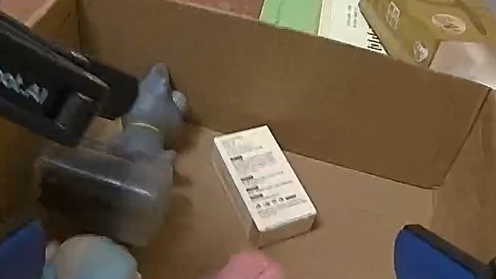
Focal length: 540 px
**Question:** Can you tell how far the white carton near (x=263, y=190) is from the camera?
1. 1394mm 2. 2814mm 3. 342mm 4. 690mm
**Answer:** 3.

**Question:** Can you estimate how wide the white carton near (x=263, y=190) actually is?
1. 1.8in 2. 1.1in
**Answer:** 1.

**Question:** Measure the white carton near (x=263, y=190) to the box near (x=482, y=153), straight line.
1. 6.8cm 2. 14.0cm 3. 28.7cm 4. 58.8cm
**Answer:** 2.

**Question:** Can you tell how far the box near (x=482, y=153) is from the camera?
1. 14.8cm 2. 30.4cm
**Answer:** 2.

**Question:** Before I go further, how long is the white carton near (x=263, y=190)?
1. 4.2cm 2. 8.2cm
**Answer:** 2.

